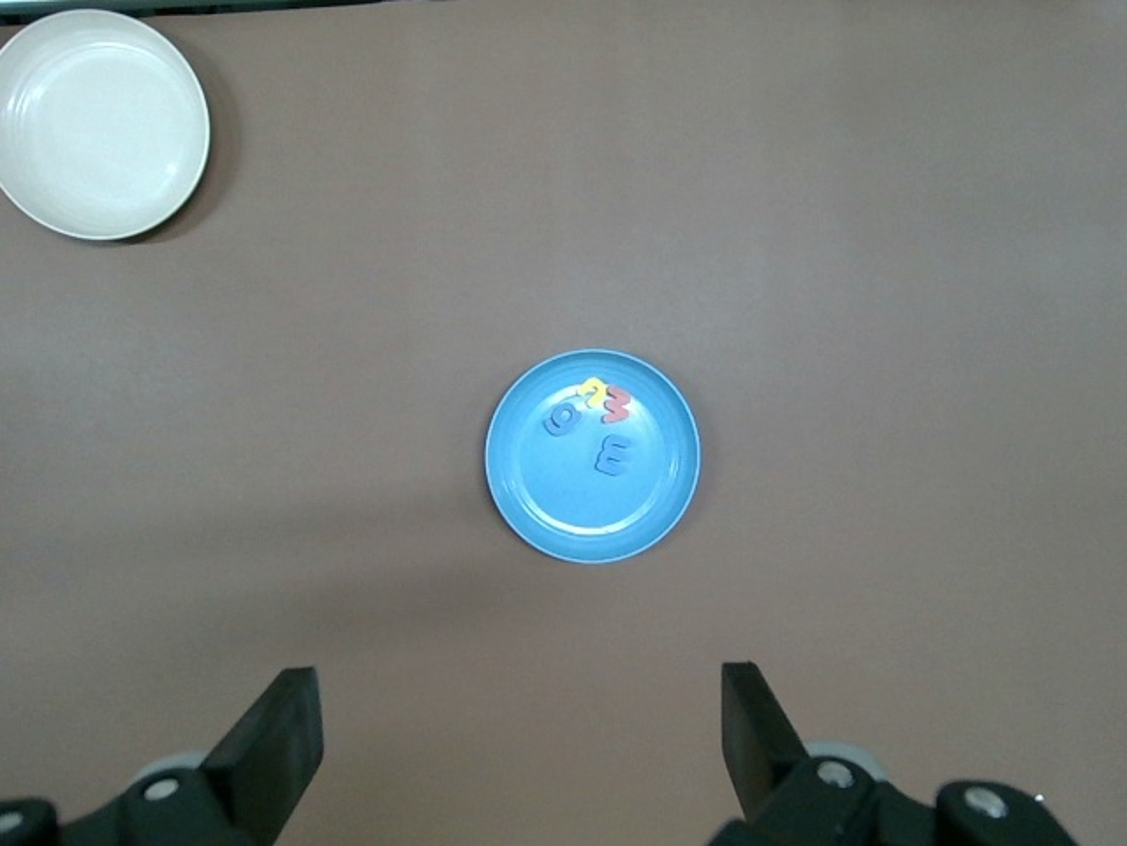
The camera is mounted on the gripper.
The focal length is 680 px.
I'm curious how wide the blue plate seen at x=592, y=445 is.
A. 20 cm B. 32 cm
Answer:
A. 20 cm
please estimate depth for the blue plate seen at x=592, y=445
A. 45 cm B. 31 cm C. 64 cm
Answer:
C. 64 cm
